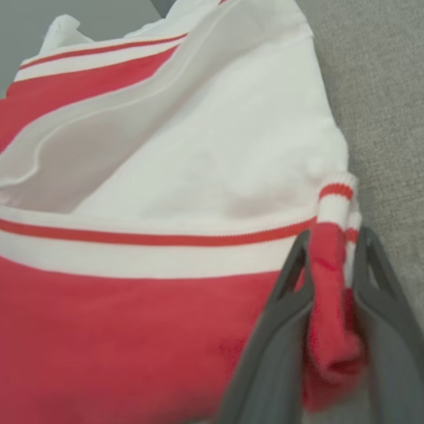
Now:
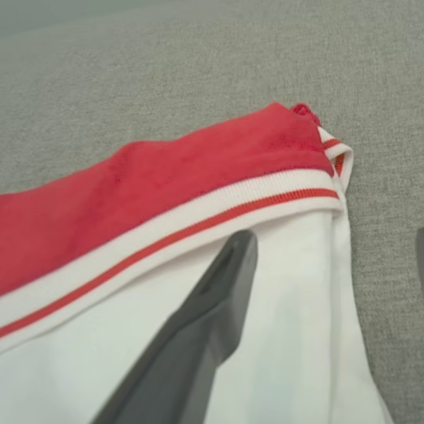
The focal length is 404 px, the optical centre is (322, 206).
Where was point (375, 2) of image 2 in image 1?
out of view
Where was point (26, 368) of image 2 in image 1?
out of view
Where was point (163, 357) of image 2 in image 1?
on the gripper
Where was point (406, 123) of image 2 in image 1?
out of view
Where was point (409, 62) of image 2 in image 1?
[416, 61]
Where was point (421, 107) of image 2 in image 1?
out of view
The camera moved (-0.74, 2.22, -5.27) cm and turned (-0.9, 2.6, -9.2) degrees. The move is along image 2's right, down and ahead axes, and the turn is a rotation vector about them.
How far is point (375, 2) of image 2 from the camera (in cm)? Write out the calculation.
Same point in image 1: out of view, so can't triangulate
Depth: about 27.2 cm
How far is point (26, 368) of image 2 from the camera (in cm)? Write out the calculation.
Same point in image 1: out of view, so can't triangulate
Depth: about 12.9 cm
